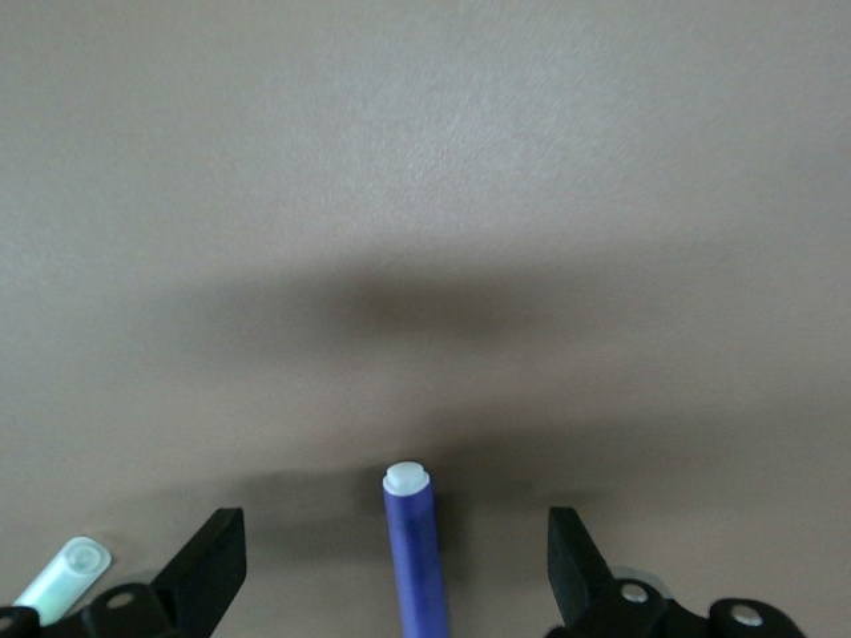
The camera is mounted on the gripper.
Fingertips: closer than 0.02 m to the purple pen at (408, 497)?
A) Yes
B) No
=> A
